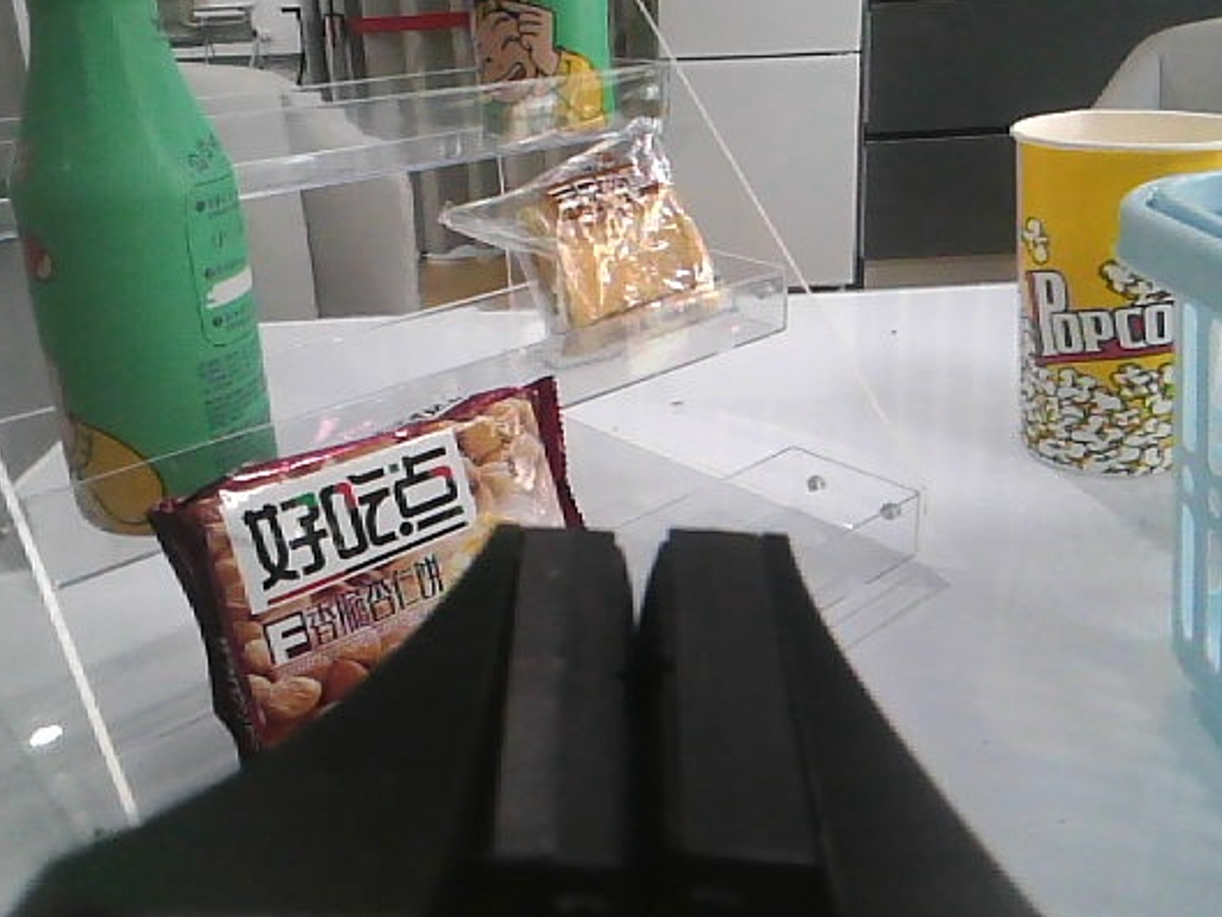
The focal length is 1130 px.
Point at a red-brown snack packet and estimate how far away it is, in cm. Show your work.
Position in the image: (313, 555)
Edge pixels: (200, 628), (571, 501)
Apparent size = sqrt((571 - 200)^2 + (628 - 501)^2) = 392 px
Actual size ≈ 13.0 cm
Distance from the camera = focal length * actual size / apparent size = 1130 * 13.0 / 392 = 37.5 cm
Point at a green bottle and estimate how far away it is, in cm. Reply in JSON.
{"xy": [123, 195], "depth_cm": 33.5}
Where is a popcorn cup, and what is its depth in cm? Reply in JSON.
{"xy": [1093, 322], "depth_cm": 57.2}
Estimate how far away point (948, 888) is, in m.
0.067
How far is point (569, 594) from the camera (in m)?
0.099
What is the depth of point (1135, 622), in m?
0.470
